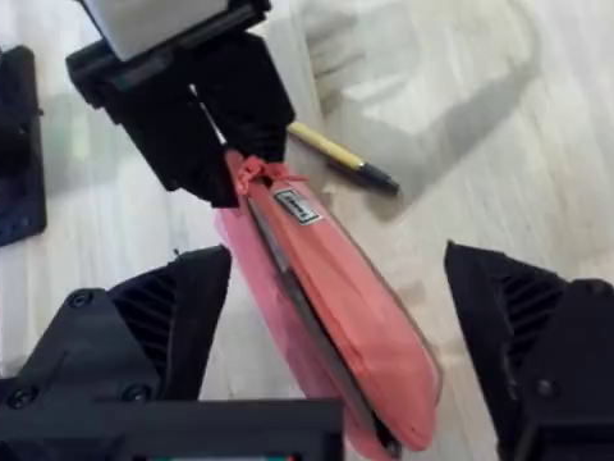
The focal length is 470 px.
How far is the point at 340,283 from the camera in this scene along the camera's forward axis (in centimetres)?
27.6

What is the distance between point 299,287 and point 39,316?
311 millimetres

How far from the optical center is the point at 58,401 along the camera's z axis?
0.367 ft

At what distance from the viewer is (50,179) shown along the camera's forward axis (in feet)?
1.549

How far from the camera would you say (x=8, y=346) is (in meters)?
0.462

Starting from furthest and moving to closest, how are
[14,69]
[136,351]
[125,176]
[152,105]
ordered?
[14,69], [125,176], [152,105], [136,351]

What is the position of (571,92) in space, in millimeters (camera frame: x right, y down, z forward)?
(182, -95, 311)

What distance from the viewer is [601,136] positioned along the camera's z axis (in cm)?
30.0

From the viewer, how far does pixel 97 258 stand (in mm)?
438

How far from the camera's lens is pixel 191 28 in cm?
22.4

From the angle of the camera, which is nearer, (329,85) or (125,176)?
(329,85)

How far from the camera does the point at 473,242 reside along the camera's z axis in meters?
0.321

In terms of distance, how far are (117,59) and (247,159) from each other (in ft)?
0.297

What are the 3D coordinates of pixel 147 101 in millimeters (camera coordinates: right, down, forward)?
(-78, -64, 236)

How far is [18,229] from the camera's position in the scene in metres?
0.465

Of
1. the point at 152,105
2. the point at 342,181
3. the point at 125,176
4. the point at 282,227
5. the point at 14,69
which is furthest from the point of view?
the point at 14,69

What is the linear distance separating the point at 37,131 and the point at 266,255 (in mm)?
331

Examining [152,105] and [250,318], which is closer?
[152,105]

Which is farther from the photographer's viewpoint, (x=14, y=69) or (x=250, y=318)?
(x=14, y=69)

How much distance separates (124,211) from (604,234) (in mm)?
385

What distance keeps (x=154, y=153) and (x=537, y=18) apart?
0.920 feet

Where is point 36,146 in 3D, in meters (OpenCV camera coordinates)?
(-0.266, -0.083, 0.477)

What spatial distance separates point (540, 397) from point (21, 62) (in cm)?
56.3
